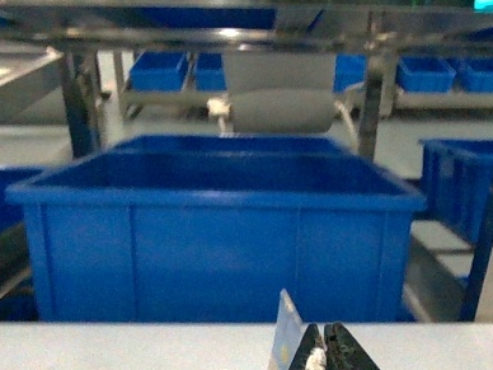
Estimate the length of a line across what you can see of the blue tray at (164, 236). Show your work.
Actual span ≈ 42.7 cm
Edges: (28, 235), (406, 238)
Apparent span = √((406 - 28)² + (238 - 235)²) = 378 px
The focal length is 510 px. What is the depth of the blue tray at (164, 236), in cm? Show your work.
Depth = focal length × actual span / apparent span = 510 × 42.7 / 378 = 57.6 cm
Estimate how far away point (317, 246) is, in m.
0.59
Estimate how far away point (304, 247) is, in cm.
58.7
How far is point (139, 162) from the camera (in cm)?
89.1
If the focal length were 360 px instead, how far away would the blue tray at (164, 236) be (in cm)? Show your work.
Depth = focal length × actual span / apparent span = 360 × 42.7 / 378 = 40.7 cm
